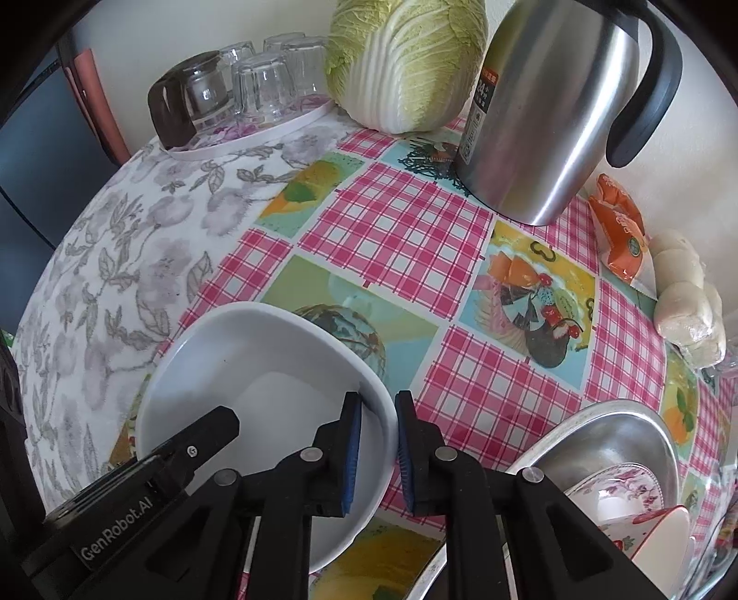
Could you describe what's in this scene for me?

A table with a patchwork-style patterned covering holds a white bowl, a metal basin with dishes in it, a steel jug, a leafy cabbage and a tray of upturned glasses. An orange packet and some pale round items in clear plastic sit near the wall. A black gripper reaches in from the bottom and has its jaws at the rim of the white bowl.

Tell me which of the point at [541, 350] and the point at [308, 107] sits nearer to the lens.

point at [541, 350]

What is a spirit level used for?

It is used to check whether a surface is perfectly horizontal or vertical.

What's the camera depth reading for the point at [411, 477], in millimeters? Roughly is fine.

75

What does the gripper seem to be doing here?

It seems to be grasping the white bowl by its rim, perhaps to move it.

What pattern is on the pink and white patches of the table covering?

A checked, gingham-like plaid

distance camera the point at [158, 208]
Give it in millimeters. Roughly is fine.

214

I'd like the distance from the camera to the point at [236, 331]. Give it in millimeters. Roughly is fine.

123

